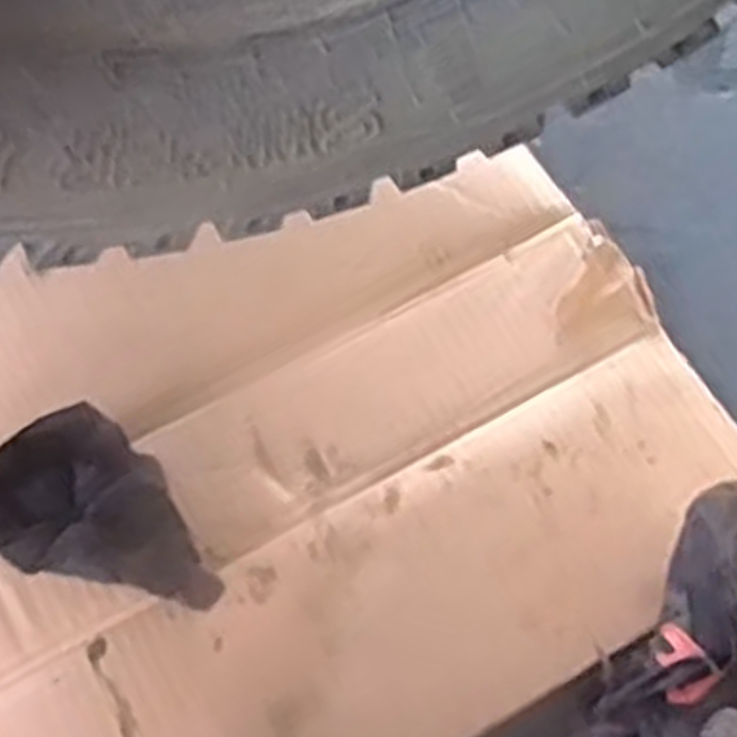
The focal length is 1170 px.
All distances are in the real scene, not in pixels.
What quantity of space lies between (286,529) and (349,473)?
55 millimetres

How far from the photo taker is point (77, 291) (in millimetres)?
794

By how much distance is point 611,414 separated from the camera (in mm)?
783

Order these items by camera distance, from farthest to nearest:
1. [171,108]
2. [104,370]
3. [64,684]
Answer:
1. [104,370]
2. [64,684]
3. [171,108]

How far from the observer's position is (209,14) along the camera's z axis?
1.474 ft

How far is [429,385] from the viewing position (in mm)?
794

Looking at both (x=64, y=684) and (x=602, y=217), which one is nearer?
(x=64, y=684)

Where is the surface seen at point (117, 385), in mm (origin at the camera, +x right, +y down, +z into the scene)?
(-168, 11, 780)

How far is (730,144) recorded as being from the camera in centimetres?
88.7

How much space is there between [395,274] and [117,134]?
0.37m

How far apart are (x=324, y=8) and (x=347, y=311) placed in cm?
36.0

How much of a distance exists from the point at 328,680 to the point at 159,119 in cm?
37.9

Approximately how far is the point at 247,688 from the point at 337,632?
2.50 inches

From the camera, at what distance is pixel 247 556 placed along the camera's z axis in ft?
2.44

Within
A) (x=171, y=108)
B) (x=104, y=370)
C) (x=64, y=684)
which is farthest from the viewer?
(x=104, y=370)

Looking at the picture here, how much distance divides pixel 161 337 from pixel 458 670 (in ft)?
0.96

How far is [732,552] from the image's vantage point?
0.66m

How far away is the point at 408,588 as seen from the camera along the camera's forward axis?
28.60 inches

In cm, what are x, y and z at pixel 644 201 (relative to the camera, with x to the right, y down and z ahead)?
(20.4, -12.3, 86.8)

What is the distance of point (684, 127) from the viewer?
88.9cm

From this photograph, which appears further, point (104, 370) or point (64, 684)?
point (104, 370)

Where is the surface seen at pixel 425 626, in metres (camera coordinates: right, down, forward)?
(0.035, 0.158, 0.716)
